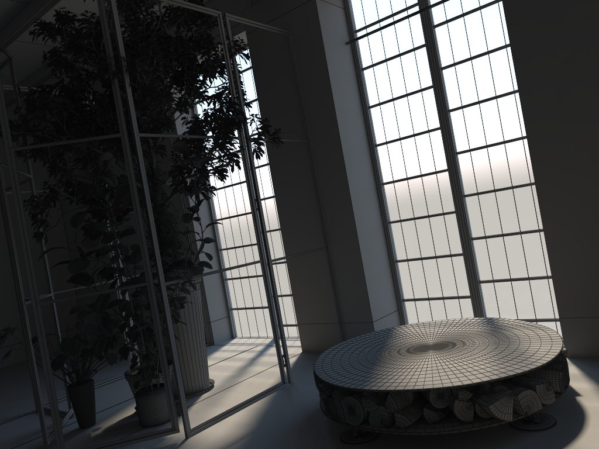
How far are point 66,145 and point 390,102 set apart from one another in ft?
10.4

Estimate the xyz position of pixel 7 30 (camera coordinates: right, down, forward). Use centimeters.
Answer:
(-343, -228, 610)

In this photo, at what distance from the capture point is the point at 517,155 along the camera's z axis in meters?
4.69

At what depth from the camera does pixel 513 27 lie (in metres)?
4.06

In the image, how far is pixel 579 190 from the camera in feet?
12.8

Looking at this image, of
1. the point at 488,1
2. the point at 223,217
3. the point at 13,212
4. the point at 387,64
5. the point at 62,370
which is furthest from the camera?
the point at 13,212

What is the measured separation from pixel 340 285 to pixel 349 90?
6.71ft

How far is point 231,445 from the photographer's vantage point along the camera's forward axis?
3.51 m

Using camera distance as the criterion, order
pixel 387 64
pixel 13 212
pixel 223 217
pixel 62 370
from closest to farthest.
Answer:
pixel 62 370
pixel 387 64
pixel 223 217
pixel 13 212

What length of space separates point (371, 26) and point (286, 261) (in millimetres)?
2675

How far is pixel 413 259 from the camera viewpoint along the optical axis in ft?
17.8

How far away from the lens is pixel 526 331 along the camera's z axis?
11.9 feet

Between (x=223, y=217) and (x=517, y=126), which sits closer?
(x=517, y=126)

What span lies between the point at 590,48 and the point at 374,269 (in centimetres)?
269

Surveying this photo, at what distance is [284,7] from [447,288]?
337cm

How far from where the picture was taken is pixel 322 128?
5.31 m

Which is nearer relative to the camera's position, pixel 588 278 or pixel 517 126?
pixel 588 278

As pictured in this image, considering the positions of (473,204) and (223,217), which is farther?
(223,217)

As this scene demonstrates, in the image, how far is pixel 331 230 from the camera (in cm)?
537

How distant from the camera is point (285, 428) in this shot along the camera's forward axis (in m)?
3.63

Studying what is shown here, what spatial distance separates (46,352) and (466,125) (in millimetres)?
4055

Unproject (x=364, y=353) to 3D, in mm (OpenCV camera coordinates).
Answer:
(478, 953, 3834)

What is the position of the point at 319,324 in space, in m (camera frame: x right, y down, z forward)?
(0.22, 1.08, 5.60)
